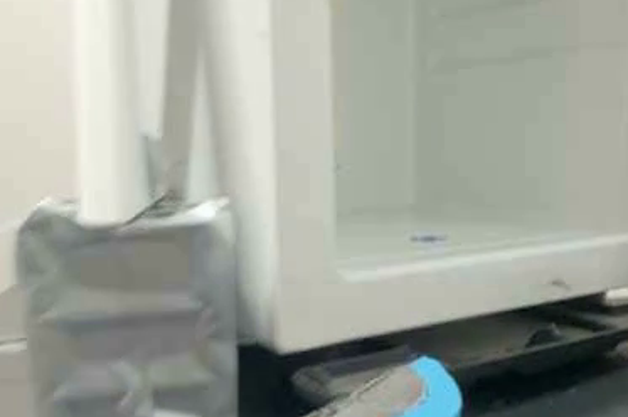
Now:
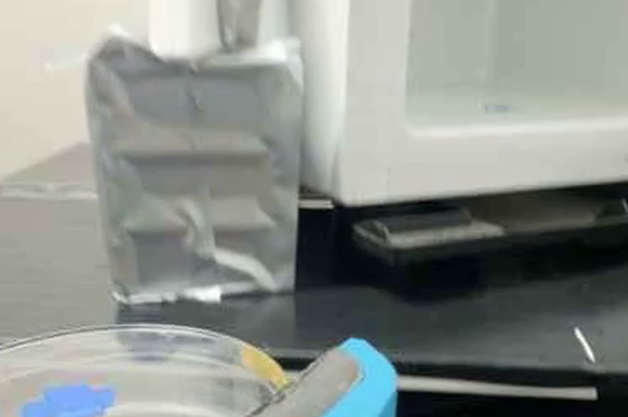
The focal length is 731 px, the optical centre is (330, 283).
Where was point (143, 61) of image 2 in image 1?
[74, 230]
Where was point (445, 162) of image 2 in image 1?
[378, 301]
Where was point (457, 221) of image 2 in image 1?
[395, 358]
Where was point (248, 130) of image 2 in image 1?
[181, 288]
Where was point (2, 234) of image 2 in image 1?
out of view
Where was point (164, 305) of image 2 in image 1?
out of view
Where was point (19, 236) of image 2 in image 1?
out of view
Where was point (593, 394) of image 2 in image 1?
out of view
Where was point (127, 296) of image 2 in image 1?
out of view
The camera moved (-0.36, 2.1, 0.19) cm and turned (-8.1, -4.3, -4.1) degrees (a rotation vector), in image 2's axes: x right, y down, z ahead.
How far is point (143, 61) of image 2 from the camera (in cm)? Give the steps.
Same point in image 1: (74, 230)
Lens distortion: small
Corrected for the turn = (74, 230) rotated by (8.1, 4.3, 4.1) degrees = (137, 110)
Parallax in y = 110 - 61 = 49 px
Pixels from centre = 110 - 283 = -173 px
Depth = (focal length × move down - pixels from centre × move ahead) / parallax = (731 × 2.1 - (-173) × 0.19) / 49 = (1535.1 - (-32.87)) / 49 = 1567.97 / 49 = 32.0 cm
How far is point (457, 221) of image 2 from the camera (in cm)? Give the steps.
Same point in image 1: (395, 358)
Lens distortion: small
Corrected for the turn = (395, 358) rotated by (8.1, 4.3, 4.1) degrees = (448, 261)
Parallax in y = 261 - 221 = 40 px
Pixels from centre = 261 - 283 = -22 px
Depth = (focal length × move down - pixels from centre × move ahead) / parallax = (731 × 2.1 - (-22) × 0.19) / 40 = (1535.1 - (-4.18)) / 40 = 1539.28 / 40 = 38.5 cm
